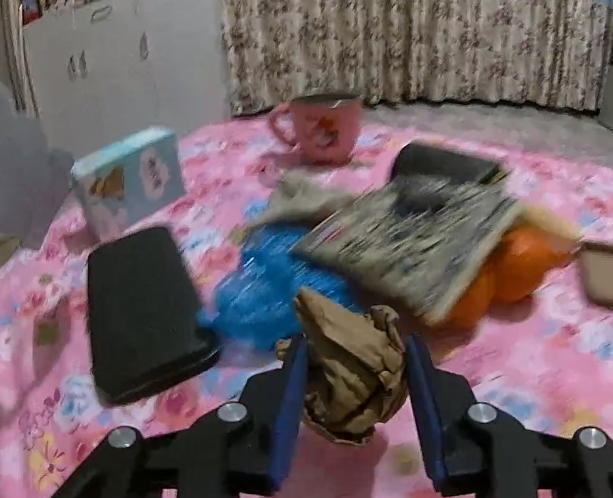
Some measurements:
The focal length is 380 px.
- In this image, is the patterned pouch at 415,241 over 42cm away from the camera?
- no
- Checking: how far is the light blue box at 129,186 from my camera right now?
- approx. 32.4cm
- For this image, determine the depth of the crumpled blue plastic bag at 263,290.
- approx. 20.4cm
